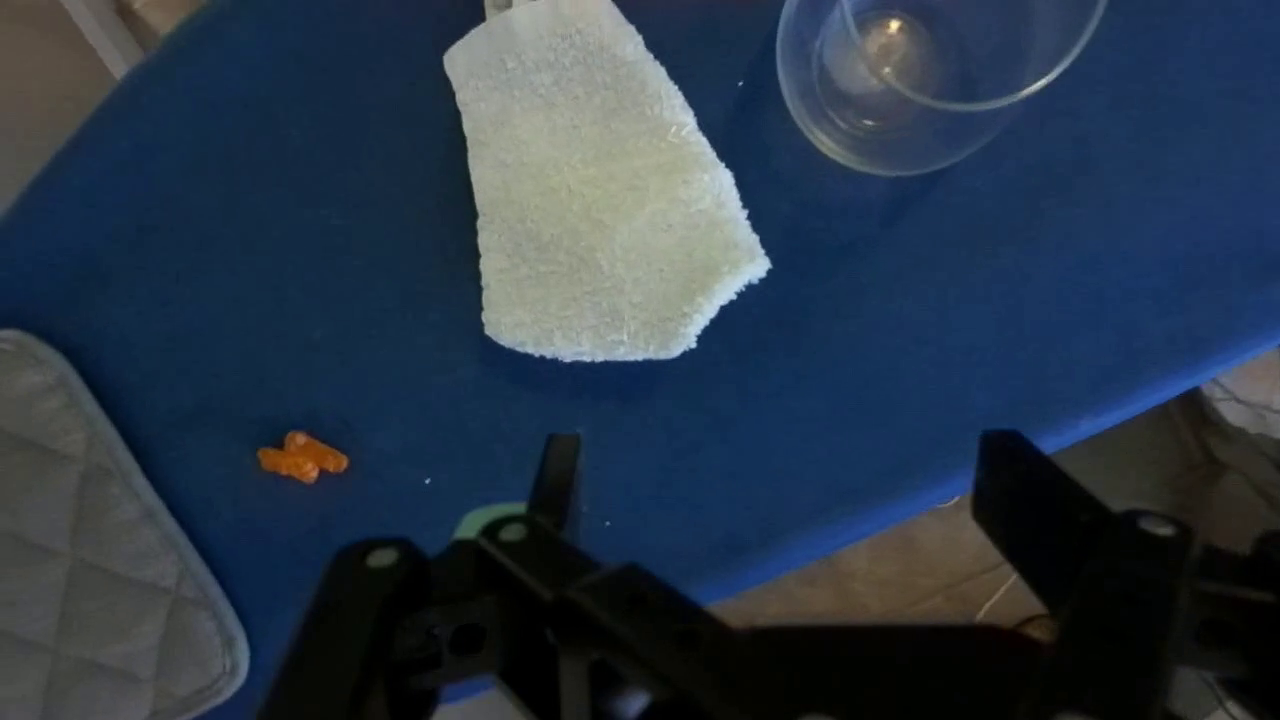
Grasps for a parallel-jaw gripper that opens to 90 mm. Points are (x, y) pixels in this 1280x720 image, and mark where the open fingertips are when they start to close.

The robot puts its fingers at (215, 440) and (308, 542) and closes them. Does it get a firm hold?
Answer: No

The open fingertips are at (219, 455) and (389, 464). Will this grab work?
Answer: Yes

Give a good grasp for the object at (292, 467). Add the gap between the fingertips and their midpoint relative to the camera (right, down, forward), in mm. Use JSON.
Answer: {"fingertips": [[259, 403], [352, 508]], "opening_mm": 66, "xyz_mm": [-161, 45, 352]}

